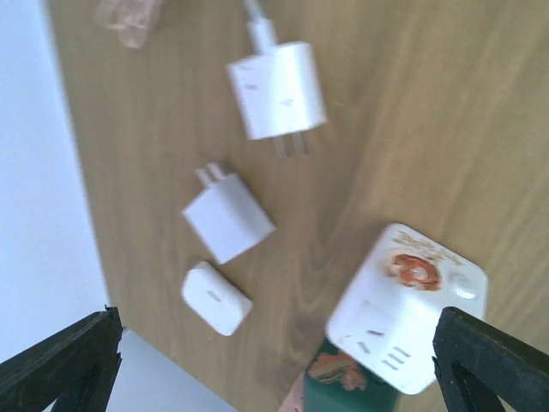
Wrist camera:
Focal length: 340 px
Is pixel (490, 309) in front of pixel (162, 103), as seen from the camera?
Yes.
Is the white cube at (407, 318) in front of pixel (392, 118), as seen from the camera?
Yes.
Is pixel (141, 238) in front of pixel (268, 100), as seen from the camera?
No.
